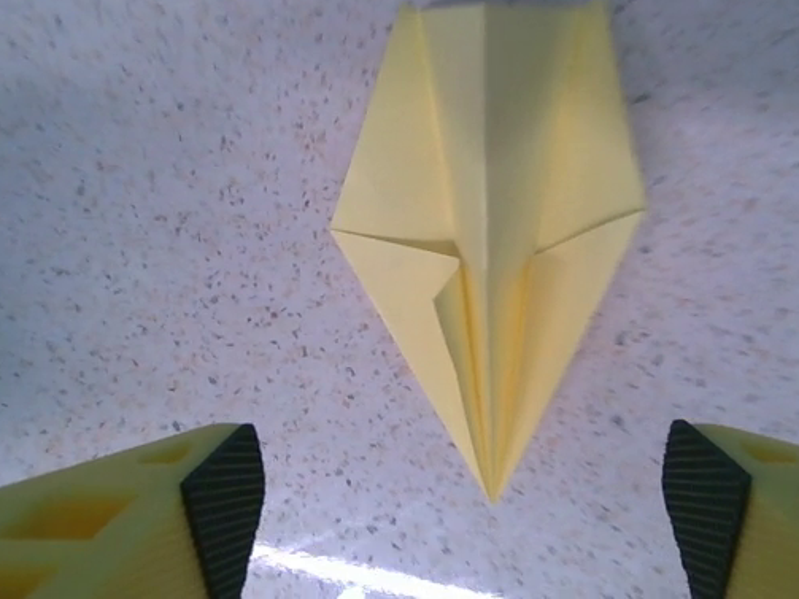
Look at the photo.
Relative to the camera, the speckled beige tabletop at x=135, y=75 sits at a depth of 11.4 inches.
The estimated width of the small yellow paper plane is 4.6 inches.
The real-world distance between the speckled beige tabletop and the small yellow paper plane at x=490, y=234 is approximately 7.4 inches.
